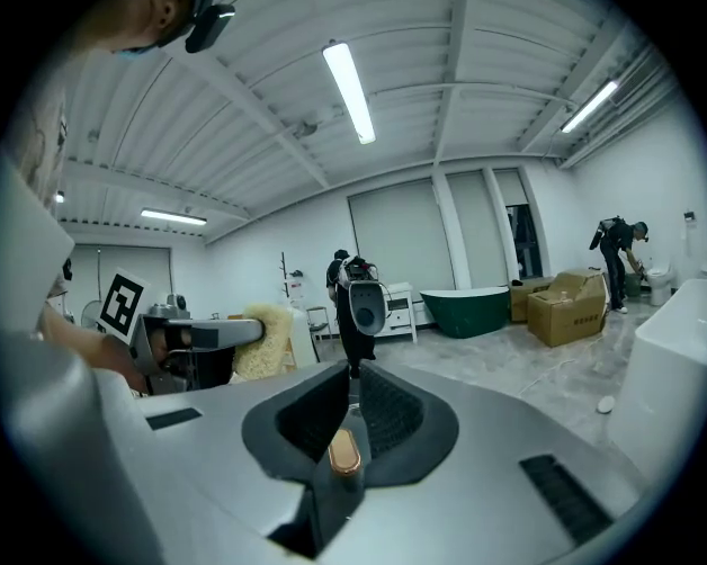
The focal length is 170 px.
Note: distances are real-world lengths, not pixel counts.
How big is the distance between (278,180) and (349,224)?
1471mm

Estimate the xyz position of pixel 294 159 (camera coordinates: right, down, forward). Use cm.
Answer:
(-87.5, -181.6, 210.5)

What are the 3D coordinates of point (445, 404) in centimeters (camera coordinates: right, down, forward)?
(4.7, 6.4, 7.1)

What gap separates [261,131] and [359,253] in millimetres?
2325

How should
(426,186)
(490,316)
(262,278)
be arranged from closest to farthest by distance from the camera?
(490,316) → (426,186) → (262,278)

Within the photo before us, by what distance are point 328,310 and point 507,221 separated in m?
3.524

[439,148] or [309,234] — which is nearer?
[439,148]

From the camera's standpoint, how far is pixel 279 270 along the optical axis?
3295 millimetres

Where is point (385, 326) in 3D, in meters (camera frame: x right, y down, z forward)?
(0.450, 0.627, 2.335)

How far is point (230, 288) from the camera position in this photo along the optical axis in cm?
366.0

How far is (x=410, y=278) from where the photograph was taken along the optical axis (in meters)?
2.815

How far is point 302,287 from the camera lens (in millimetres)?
3178

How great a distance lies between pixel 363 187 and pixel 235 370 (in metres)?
3.272

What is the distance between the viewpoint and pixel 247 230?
3.496 m

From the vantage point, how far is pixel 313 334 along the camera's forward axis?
2.331m

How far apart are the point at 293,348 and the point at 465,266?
2877mm

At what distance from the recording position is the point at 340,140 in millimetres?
1908

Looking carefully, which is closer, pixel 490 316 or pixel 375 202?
pixel 490 316

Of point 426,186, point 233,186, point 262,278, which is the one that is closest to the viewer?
point 233,186

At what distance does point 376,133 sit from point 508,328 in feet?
10.504

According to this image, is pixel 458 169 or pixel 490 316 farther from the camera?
pixel 458 169

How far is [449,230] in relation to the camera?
2.504 m

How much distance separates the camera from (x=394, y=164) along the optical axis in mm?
2453
